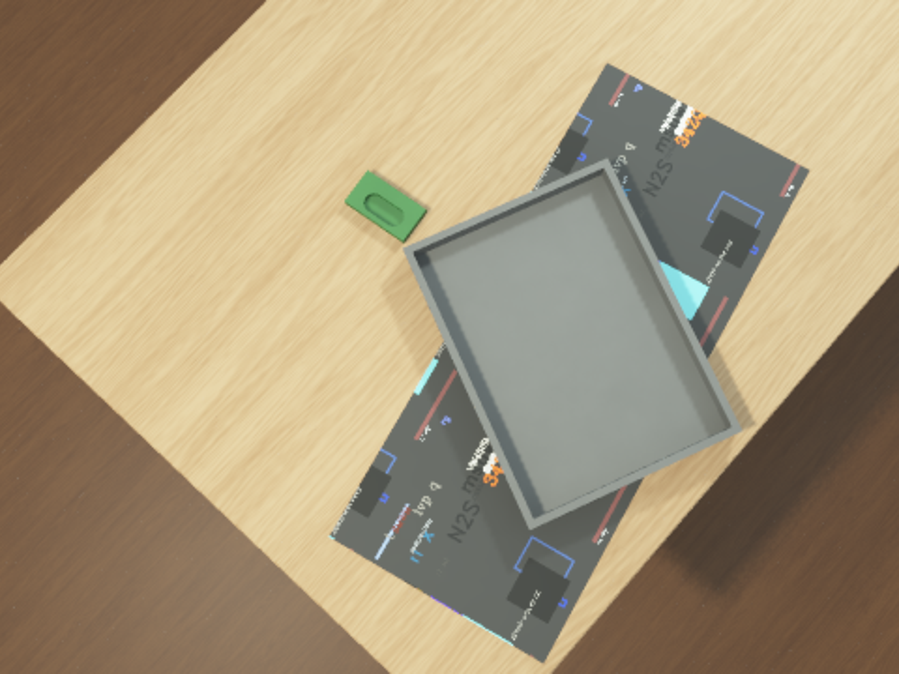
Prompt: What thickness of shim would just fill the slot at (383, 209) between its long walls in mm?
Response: 22 mm

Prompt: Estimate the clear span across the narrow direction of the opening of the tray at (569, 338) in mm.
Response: 231 mm

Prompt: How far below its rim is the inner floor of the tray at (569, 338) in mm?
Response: 24 mm

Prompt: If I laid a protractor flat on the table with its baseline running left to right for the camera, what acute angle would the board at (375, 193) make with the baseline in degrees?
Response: 35 deg

